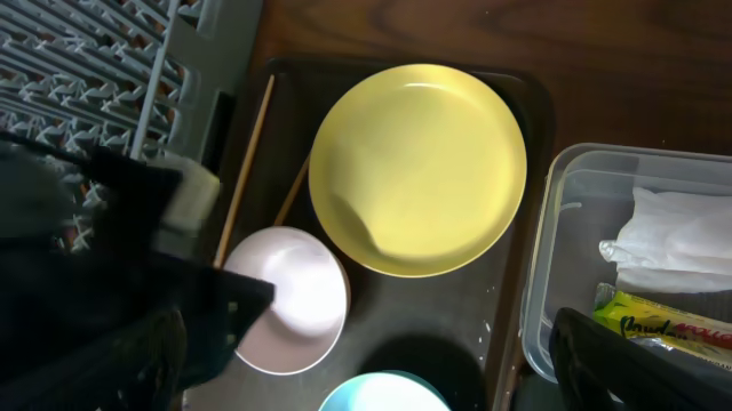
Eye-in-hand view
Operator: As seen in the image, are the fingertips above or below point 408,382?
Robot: above
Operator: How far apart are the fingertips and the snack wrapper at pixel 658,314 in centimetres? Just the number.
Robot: 26.4
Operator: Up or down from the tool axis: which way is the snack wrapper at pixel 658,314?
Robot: down
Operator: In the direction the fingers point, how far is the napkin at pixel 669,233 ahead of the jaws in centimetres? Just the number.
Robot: 14.7
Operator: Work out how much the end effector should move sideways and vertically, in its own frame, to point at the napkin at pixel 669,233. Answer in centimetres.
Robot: 20.6 to the right; 5.0 down
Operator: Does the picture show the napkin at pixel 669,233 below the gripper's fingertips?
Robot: no
